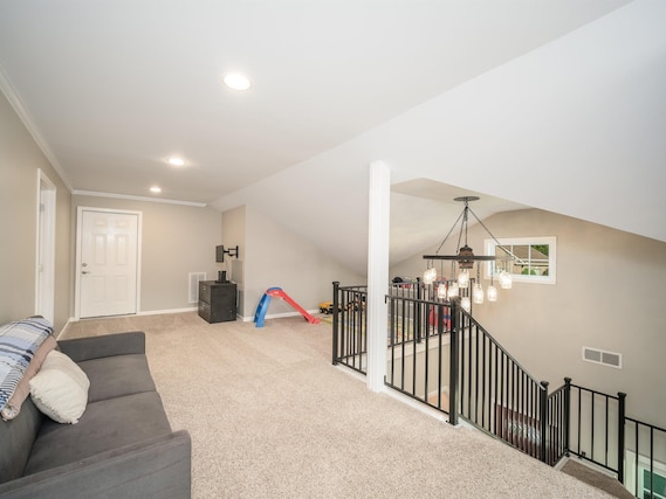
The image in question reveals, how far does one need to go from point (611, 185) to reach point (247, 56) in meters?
2.69

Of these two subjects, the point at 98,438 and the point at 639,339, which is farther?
the point at 639,339

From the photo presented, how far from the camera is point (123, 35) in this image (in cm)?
165

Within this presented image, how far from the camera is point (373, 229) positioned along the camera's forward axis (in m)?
3.06

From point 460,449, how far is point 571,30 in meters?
2.52

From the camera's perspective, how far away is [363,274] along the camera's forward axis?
23.4ft

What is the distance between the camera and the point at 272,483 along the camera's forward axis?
1.77m

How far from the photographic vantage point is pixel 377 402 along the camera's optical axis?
2752 mm

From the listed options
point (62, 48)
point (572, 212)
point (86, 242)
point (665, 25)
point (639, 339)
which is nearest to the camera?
point (665, 25)

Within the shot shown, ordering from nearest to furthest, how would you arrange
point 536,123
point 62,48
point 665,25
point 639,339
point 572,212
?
point 665,25, point 62,48, point 536,123, point 572,212, point 639,339

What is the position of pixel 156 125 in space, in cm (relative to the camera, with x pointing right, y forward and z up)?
(-157, 280, 110)

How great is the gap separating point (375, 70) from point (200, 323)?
511 cm

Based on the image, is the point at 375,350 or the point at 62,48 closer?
the point at 62,48

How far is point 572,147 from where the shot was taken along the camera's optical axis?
7.15 ft

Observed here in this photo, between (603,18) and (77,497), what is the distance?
2.89 meters

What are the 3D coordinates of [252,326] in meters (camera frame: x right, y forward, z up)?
(-1.39, 5.43, -1.33)

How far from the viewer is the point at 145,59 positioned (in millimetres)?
1845

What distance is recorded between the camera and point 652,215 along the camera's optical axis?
7.88ft

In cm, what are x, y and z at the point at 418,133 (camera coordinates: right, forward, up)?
(71, 264, 97)

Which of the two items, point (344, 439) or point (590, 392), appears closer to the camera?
point (344, 439)

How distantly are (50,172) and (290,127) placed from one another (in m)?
3.13

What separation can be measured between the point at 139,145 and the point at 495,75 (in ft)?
10.9

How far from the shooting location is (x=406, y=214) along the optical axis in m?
4.74
